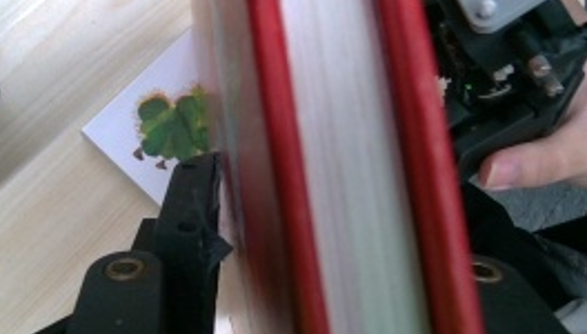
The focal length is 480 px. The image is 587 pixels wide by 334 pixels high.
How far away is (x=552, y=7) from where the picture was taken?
172 mm

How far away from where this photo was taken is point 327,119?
1.89 inches

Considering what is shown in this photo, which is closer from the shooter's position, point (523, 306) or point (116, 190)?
point (523, 306)

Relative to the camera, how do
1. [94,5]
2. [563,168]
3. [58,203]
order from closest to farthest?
[563,168]
[58,203]
[94,5]

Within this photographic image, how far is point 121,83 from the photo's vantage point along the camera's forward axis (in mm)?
275

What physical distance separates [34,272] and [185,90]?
13.0 centimetres

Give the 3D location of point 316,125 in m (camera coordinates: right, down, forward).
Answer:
(0.002, -0.004, 0.048)

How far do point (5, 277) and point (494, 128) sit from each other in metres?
0.245

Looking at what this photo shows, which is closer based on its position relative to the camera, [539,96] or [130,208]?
[539,96]

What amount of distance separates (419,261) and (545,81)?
0.149 metres

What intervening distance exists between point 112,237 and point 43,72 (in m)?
0.102

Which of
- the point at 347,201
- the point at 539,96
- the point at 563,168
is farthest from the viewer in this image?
the point at 563,168

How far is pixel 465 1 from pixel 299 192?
0.468 ft

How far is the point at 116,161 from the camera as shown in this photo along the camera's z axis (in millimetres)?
252

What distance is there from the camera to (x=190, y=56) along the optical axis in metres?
0.276

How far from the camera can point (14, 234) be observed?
0.790 ft

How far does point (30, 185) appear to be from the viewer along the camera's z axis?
0.812ft

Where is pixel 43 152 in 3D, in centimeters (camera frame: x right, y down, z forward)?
(-13.9, -0.8, 25.3)

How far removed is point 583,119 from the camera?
0.227m

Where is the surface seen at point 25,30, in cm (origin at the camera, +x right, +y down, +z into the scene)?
(-15.4, -7.9, 26.0)

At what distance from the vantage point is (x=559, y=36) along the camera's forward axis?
0.559ft

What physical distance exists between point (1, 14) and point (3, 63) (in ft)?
0.098
